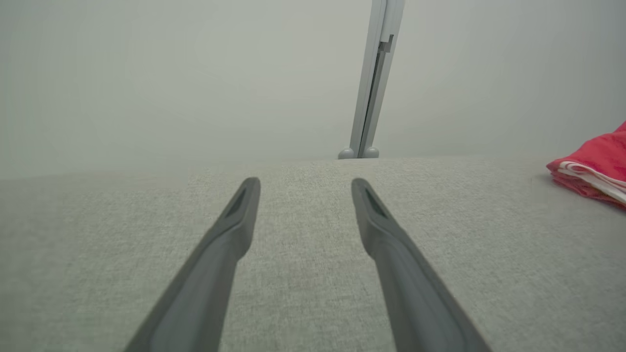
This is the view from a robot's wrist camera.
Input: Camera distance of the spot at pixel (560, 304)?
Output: 13.4 centimetres
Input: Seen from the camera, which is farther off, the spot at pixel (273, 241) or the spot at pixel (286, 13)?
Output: the spot at pixel (286, 13)
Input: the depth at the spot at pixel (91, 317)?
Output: 11.8 centimetres
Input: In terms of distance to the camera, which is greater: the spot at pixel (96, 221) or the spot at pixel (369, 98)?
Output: the spot at pixel (369, 98)
